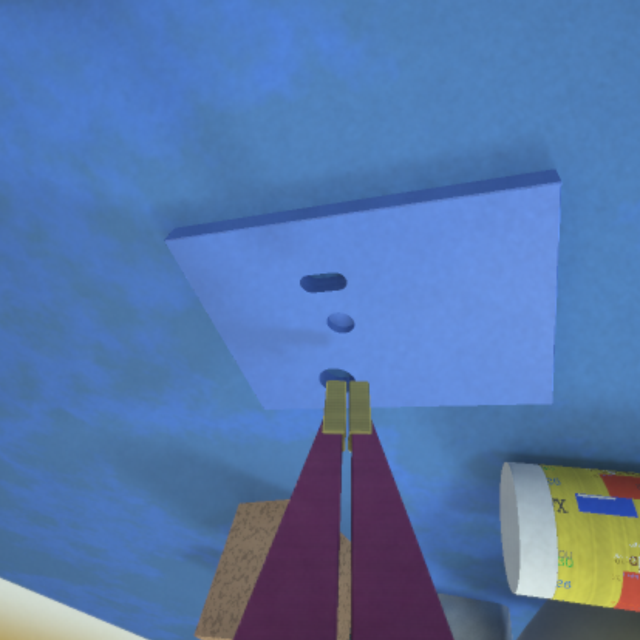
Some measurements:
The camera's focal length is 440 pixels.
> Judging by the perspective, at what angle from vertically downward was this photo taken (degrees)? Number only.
46
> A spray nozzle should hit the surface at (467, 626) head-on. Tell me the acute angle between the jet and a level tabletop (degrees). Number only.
0
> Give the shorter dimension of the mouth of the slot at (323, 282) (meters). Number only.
0.008
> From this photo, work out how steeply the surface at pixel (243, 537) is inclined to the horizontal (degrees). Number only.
90
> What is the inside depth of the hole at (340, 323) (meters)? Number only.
0.004
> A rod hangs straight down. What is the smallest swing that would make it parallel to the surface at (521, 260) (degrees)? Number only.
90
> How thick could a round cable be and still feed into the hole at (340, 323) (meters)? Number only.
0.011
